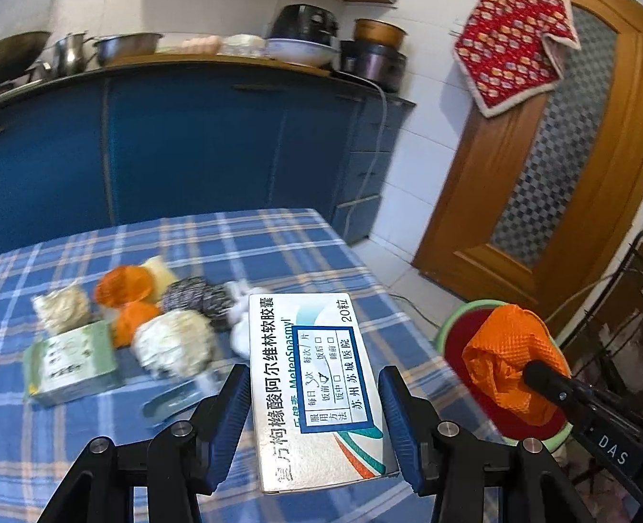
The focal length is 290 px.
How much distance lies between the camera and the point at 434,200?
1.35m

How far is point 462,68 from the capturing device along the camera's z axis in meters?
0.86

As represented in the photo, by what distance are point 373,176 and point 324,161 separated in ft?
1.35

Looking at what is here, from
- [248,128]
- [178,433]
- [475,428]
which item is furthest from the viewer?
[248,128]

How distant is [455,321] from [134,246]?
44.7 cm

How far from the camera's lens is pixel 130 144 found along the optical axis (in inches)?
18.23

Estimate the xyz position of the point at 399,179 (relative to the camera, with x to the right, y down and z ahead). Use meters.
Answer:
(0.388, -0.418, 1.414)

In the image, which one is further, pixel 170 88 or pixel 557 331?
pixel 557 331

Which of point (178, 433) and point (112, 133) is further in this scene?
point (112, 133)

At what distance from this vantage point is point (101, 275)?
0.28 m

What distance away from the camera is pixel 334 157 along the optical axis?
1.03 meters

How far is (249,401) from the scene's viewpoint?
0.10 metres

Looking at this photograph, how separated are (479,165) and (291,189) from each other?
0.80m

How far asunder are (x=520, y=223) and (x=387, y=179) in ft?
2.28

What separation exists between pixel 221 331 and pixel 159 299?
67 mm

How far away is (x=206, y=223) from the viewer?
40.4 cm

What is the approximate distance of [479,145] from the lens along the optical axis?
104.3cm

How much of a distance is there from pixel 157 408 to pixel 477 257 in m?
1.36

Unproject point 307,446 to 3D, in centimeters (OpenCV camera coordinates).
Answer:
(-0.5, 6.3, 8.6)

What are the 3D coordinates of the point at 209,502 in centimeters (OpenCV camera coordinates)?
(-7.3, 15.1, 13.2)

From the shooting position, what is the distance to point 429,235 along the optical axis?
4.461 ft

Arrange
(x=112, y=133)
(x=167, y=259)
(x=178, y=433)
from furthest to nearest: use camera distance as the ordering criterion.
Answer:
(x=112, y=133) > (x=167, y=259) > (x=178, y=433)

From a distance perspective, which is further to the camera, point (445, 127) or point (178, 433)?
point (445, 127)
